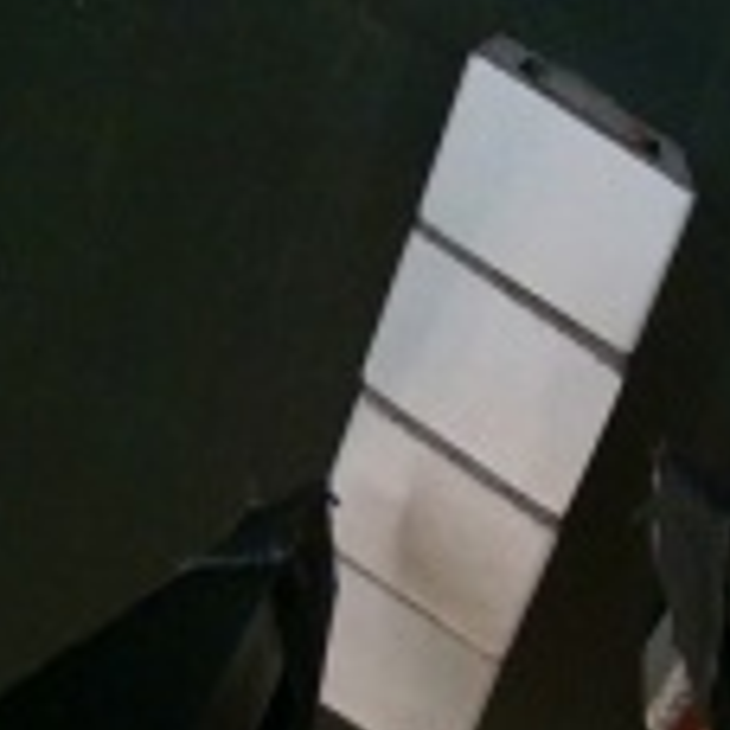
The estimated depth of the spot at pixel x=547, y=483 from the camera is 6.4 in.
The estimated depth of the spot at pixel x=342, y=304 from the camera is 8.1 in.
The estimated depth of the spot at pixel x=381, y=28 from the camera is 7.5 in.
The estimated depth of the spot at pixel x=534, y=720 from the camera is 8.5 in.
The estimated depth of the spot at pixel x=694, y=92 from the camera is 7.0 in.
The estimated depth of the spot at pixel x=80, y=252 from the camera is 8.6 in.
